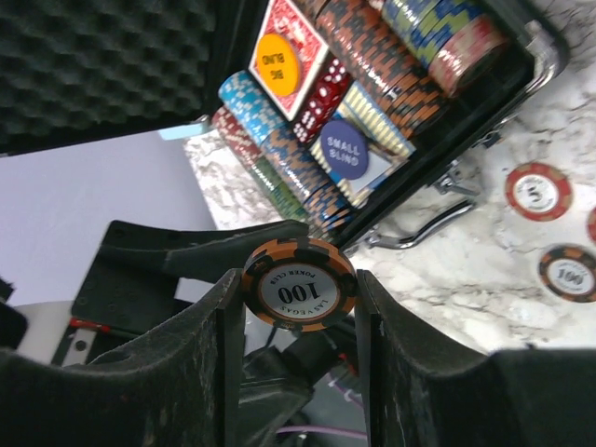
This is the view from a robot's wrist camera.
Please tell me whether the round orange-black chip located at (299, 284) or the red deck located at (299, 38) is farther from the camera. The red deck
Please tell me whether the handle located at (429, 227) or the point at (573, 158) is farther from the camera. The handle located at (429, 227)
